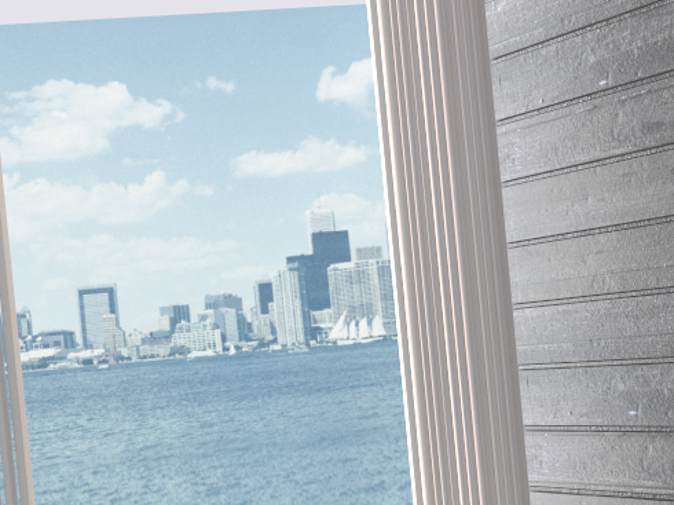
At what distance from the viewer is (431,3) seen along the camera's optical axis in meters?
3.07

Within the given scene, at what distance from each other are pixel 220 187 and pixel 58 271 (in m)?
4.59

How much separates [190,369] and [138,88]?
7.24m

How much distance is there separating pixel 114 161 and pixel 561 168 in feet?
98.2

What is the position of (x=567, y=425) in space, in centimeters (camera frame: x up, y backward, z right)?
(-34, -238, 46)

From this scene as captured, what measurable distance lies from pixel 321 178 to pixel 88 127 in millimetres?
5977

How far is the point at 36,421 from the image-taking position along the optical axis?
31.0 m

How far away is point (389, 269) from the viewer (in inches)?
1256

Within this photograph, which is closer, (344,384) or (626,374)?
(626,374)

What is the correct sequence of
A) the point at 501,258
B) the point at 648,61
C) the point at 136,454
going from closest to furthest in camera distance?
the point at 648,61 < the point at 501,258 < the point at 136,454

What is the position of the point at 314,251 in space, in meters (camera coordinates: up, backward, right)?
(0.02, -31.81, -0.58)

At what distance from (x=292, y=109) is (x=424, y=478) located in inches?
1159

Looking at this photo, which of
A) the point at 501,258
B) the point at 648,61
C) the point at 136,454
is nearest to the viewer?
the point at 648,61

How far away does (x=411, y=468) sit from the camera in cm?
291

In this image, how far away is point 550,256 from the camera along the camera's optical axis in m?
2.41

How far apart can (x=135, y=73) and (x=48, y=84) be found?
2160 millimetres

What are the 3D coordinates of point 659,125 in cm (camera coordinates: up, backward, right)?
(23, -217, 58)

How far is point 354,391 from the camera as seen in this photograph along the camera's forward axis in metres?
31.6

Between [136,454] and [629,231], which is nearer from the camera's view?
[629,231]

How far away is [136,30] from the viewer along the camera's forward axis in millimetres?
31909

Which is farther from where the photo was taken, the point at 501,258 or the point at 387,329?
the point at 387,329

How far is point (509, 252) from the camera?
250 centimetres

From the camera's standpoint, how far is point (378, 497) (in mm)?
31435
